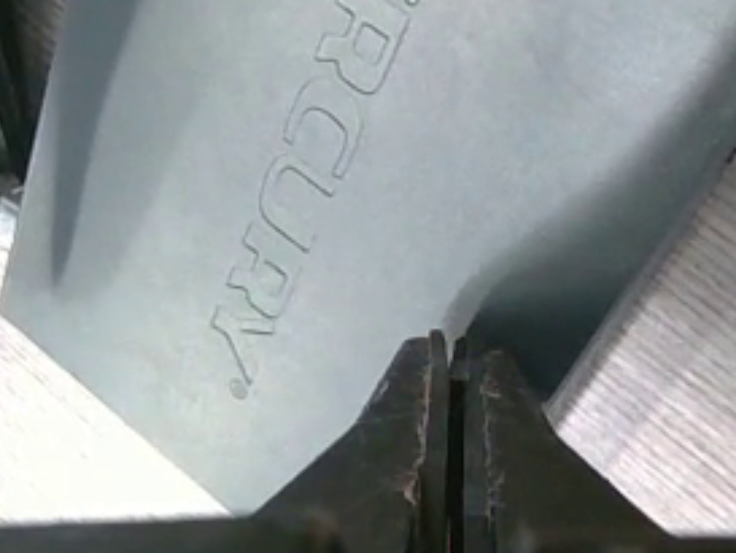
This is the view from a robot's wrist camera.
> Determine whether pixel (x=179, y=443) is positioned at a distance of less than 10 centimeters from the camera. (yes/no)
No
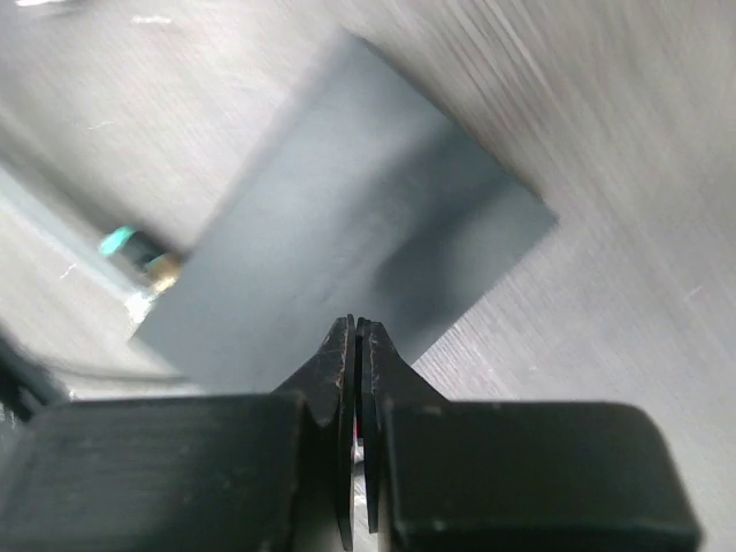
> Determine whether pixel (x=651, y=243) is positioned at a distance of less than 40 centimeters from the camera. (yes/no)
Yes
